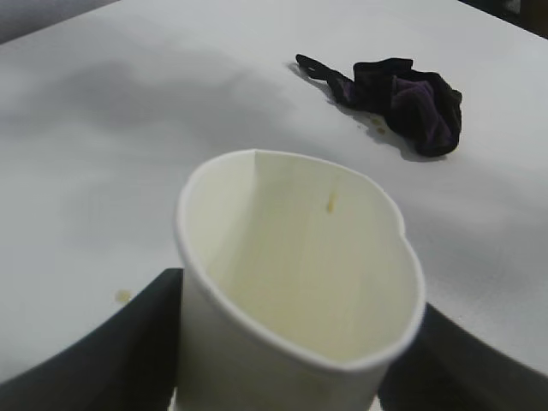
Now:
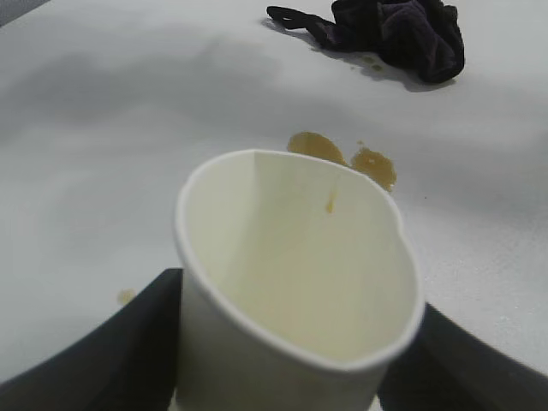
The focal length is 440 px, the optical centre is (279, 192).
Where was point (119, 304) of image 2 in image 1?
[118, 303]
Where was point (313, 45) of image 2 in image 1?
[329, 98]
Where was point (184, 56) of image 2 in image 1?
[212, 84]
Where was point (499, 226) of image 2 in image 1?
[454, 300]
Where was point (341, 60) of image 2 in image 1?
[350, 117]
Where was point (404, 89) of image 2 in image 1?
[400, 156]
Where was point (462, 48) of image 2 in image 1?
[459, 130]
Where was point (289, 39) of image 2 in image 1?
[309, 87]
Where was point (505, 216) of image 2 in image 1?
[461, 292]
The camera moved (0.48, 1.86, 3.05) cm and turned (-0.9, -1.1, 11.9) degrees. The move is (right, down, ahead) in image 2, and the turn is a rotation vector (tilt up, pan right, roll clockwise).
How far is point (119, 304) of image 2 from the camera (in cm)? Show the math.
Match in image 1: (118, 303)
Lens distortion: small
Corrected for the turn = (118, 303) rotated by (0.9, 1.1, -11.9) degrees = (153, 325)
Disparity in x = 153 - 119 = 34 px
Pixels from centre = 153 - 279 = -126 px
Depth = (focal length × move right - pixels from centre × move ahead) / disparity = (440 × 0.48 - (-126) × 3.05) / 34 = (211.2 - (-384.3)) / 34 = 595.5 / 34 = 17.5 cm
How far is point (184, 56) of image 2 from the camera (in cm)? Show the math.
Match in image 1: (212, 84)
Lens distortion: small
Corrected for the turn = (212, 84) rotated by (0.9, 1.1, -11.9) degrees = (199, 92)
Disparity in y = 92 - 56 = 36 px
Pixels from centre = 92 - 192 = -100 px
Depth = (focal length × move down - pixels from centre × move ahead) / disparity = (440 × 1.86 - (-100) × 3.05) / 36 = (818.4 - (-305)) / 36 = 1123.4 / 36 = 31.2 cm
